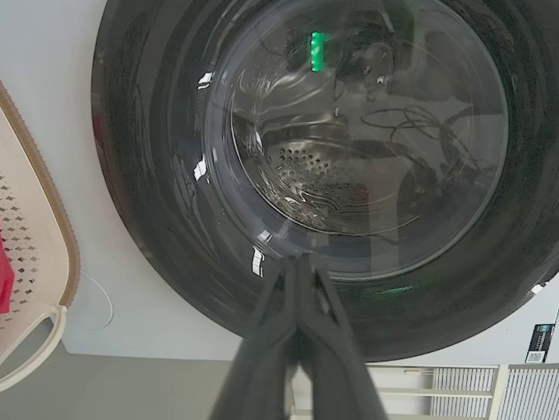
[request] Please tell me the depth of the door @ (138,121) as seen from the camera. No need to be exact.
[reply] I'd estimate 14 in.
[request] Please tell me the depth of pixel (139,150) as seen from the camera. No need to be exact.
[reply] I'd estimate 14 in.
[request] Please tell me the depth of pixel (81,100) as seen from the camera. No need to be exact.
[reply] I'd estimate 15 in.
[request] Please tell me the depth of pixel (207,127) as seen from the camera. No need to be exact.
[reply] I'd estimate 15 in.
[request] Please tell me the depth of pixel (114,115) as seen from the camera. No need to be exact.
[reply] I'd estimate 14 in.
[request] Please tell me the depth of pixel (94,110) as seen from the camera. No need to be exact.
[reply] I'd estimate 14 in.
